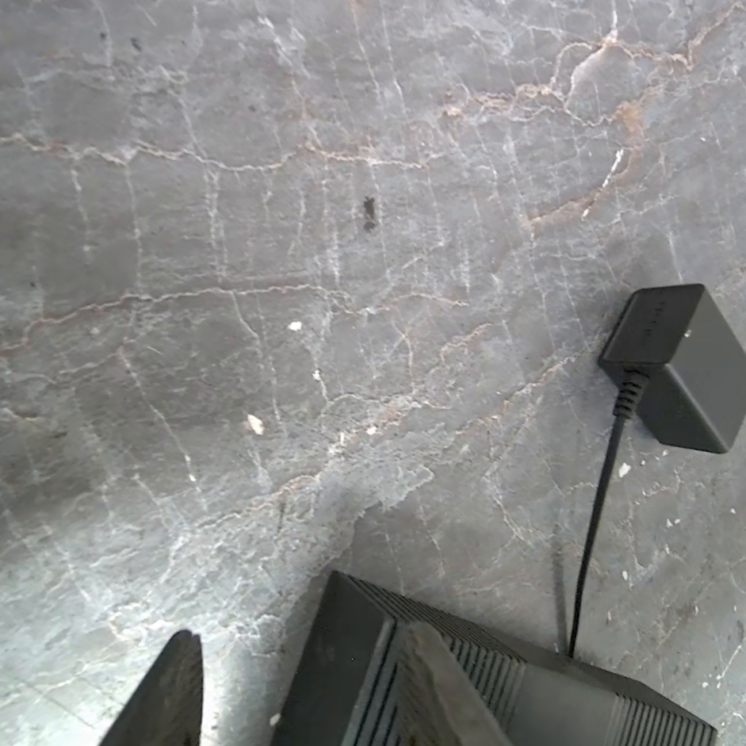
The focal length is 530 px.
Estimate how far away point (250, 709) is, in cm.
14.1
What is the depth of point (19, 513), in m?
0.12
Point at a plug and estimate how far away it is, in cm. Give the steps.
Location: (675, 343)
Edge pixels: (639, 403), (731, 332)
Size in the image = √((731 - 639)² + (403 - 332)²) = 116 px
Real size ≈ 3.9 cm
Distance from the camera = focal length × real size / size in the image = 530 × 3.9 / 116 = 17.8 cm
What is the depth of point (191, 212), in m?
0.13
